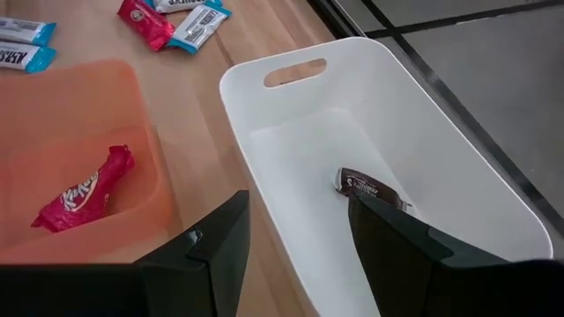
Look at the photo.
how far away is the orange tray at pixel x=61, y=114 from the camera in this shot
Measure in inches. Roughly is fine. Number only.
9
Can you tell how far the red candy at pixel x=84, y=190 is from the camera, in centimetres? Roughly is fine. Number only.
20
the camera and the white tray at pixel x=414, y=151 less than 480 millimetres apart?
Yes
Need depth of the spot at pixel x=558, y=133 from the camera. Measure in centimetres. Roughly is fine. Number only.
150
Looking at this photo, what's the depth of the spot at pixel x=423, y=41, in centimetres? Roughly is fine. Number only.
178
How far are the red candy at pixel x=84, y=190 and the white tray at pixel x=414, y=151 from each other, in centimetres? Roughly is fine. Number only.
25
